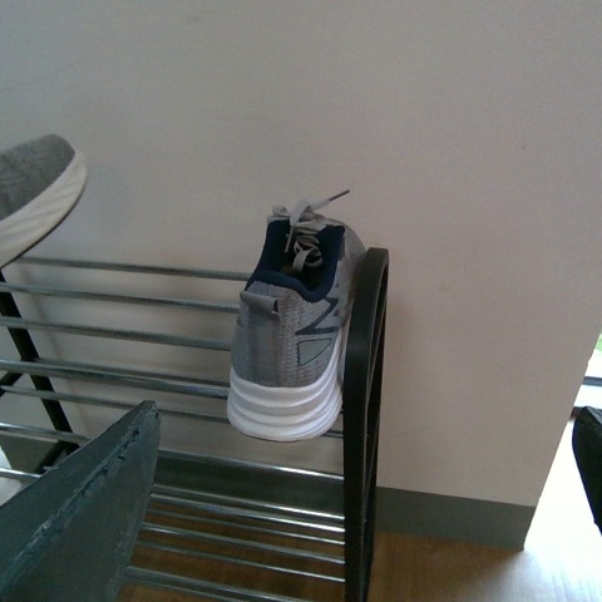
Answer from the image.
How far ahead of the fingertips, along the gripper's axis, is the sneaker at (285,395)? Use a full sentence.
Counting only the direction the gripper points, the sneaker at (285,395) is ahead of the jaw tips by 17.2 centimetres.
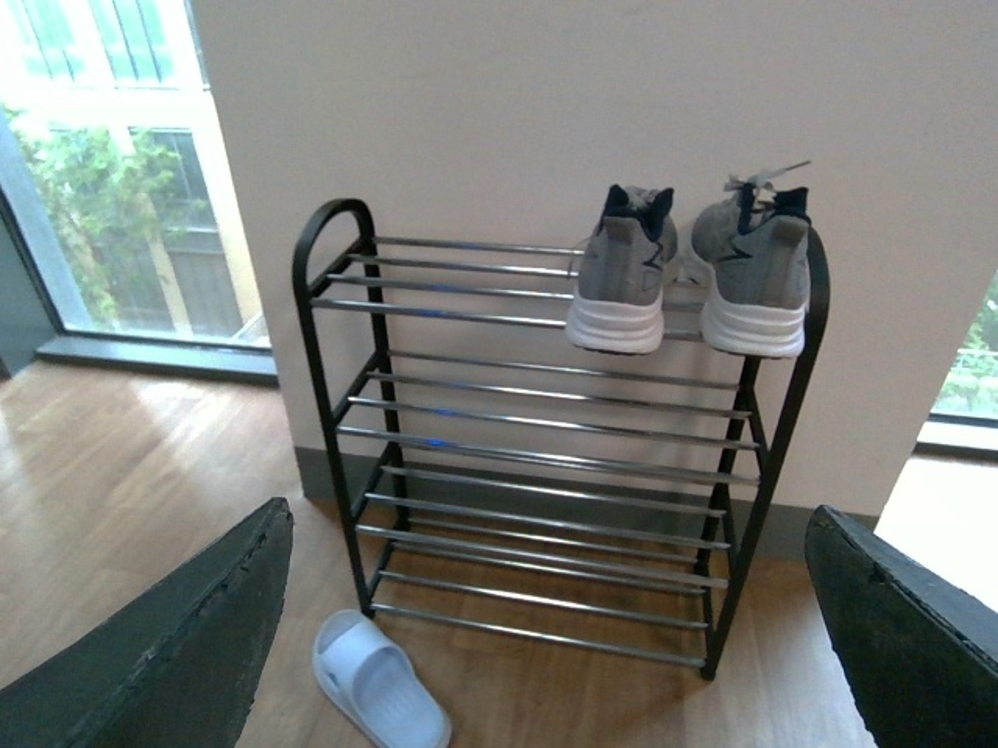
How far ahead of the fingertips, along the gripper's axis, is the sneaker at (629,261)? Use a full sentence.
Counting only the direction the gripper points, the sneaker at (629,261) is ahead of the jaw tips by 37.2 centimetres.
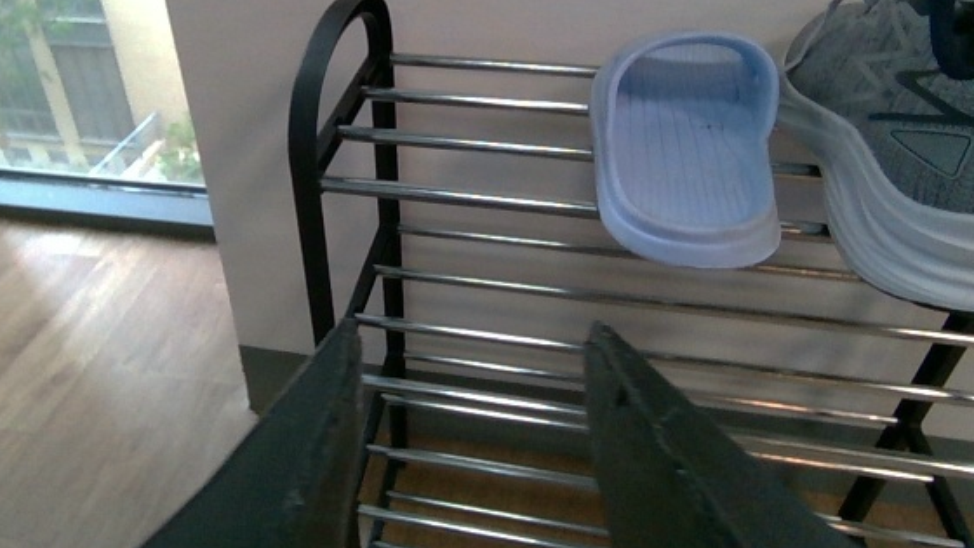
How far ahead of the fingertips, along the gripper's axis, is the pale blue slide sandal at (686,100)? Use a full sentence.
Counting only the direction the gripper points, the pale blue slide sandal at (686,100) is ahead of the jaw tips by 31.4 centimetres.
